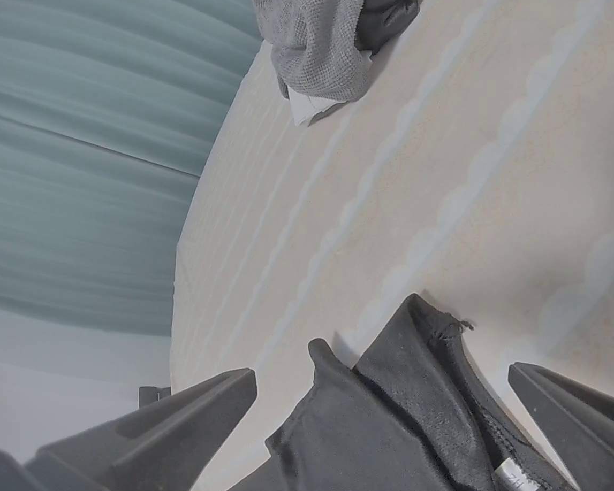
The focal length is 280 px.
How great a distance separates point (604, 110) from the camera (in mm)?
67

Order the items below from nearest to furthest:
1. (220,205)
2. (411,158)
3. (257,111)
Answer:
(411,158) < (257,111) < (220,205)

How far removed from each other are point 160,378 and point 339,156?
2591 millimetres

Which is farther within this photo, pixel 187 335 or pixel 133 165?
pixel 133 165

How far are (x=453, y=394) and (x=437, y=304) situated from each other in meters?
0.046

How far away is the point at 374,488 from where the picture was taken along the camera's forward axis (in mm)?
125

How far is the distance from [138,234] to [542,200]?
1.974 metres

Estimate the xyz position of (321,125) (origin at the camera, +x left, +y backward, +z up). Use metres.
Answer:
(-0.013, -0.286, 0.129)

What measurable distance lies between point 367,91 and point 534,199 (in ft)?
0.605

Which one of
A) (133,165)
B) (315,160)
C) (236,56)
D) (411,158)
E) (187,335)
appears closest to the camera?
(411,158)

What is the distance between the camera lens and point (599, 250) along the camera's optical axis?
0.223 feet

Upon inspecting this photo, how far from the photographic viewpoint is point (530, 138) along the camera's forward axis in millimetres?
98

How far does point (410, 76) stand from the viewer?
181 mm

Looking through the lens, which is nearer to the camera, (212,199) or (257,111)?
(257,111)

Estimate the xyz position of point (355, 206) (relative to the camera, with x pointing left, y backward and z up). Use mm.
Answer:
(-36, -208, 29)

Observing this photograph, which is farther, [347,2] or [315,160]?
[315,160]

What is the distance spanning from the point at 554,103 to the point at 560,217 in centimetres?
5.9

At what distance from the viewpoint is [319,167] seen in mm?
268

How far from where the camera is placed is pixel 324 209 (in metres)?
0.245

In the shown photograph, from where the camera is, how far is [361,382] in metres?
0.154

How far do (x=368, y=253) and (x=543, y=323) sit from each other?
0.384 ft

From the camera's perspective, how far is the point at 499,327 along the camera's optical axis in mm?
101

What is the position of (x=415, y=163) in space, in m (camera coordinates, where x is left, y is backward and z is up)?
(-0.067, -0.162, 0.052)
